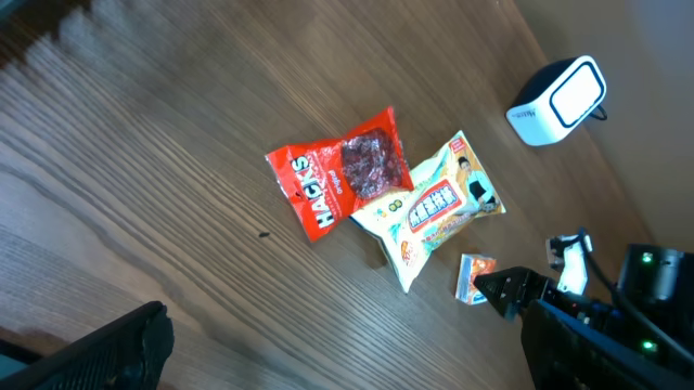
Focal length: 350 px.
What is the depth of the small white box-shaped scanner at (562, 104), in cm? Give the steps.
True size ≈ 10.5 cm
Edges: (535, 75), (580, 123)
Apparent size = √((580 - 535)² + (123 - 75)²) = 66 px
Depth = focal length × true size / apparent size = 350 × 10.5 / 66 = 55.7 cm
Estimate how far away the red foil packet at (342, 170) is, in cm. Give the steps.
True size ≈ 15.6 cm
Edges: (288, 199), (400, 141)
Apparent size = √((400 - 288)² + (199 - 141)²) = 126 px
Depth = focal length × true size / apparent size = 350 × 15.6 / 126 = 43.3 cm
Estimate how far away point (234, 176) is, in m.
0.39
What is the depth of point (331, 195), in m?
0.41
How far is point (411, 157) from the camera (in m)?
0.49
